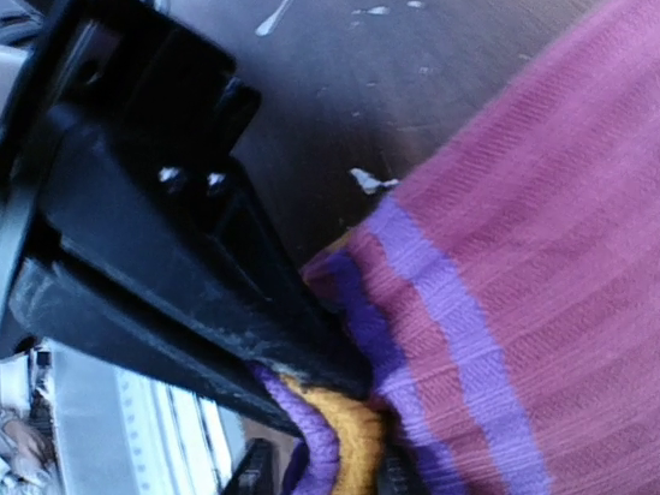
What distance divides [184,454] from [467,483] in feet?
0.499

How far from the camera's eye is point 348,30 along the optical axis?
127 mm

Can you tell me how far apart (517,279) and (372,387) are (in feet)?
0.127

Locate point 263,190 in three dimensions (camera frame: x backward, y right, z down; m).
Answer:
(-0.149, -0.024, -0.021)

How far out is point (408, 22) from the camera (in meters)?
0.108

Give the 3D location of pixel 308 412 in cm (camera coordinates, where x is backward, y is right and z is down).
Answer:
(-8.2, -0.4, 3.5)

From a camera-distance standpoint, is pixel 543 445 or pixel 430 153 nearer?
pixel 543 445

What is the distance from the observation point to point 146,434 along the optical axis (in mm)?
205

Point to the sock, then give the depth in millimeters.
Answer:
[553,254], 68 millimeters

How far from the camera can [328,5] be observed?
13.6 cm

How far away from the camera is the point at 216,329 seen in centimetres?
7.6

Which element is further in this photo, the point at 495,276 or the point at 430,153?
the point at 430,153

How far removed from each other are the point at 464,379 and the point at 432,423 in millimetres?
12

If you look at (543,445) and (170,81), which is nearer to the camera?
(543,445)

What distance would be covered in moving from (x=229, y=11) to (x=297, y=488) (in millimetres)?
226

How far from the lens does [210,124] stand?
108 mm

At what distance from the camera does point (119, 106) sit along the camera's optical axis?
83 mm

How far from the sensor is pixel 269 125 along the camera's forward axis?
15.2 cm
